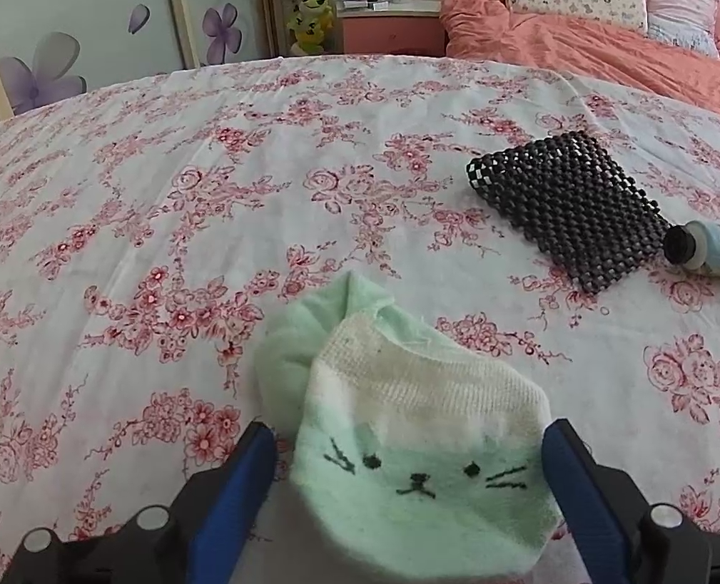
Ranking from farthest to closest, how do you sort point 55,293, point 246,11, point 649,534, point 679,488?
point 246,11 → point 55,293 → point 679,488 → point 649,534

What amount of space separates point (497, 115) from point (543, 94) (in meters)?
0.058

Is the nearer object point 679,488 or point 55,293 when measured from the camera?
point 679,488

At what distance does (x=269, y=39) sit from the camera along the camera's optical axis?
190.5 cm

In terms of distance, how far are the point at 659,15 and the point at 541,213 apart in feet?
6.804

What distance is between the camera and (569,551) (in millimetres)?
92

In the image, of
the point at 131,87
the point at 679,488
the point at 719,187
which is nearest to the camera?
the point at 679,488

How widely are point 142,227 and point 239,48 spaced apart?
1806 millimetres

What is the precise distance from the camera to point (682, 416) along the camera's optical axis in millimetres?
113

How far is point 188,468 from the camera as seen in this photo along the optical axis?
118mm

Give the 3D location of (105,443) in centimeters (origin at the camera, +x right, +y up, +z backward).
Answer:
(-8.7, -4.8, -12.3)

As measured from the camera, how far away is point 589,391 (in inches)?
4.88

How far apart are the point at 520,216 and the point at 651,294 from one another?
65 mm

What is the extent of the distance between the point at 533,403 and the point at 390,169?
5.49 inches

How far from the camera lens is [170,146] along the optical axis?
0.251 meters

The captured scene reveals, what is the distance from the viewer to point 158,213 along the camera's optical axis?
0.202 m

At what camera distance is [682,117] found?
0.870ft

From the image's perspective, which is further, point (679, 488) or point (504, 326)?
point (504, 326)

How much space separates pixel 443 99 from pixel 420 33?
1.583 m

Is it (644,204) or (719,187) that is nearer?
(644,204)

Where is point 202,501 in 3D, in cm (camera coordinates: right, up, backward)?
(-3.3, -4.2, -7.8)

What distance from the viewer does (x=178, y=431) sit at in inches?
4.92

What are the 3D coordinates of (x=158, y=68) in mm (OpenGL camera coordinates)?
(-653, 709, -1152)
